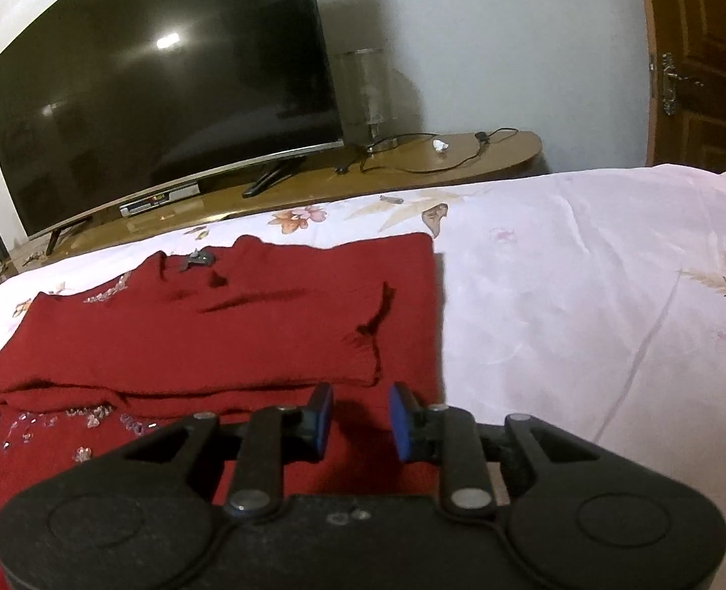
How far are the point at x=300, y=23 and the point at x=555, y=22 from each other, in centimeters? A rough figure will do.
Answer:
73 cm.
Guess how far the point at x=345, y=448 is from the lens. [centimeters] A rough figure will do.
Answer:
16 cm.
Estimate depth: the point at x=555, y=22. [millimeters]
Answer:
769 mm.
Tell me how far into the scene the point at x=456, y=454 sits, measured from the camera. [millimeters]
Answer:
73 mm.
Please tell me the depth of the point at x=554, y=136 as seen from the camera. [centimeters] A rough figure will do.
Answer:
97 cm.
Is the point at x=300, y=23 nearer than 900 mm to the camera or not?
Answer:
Yes.
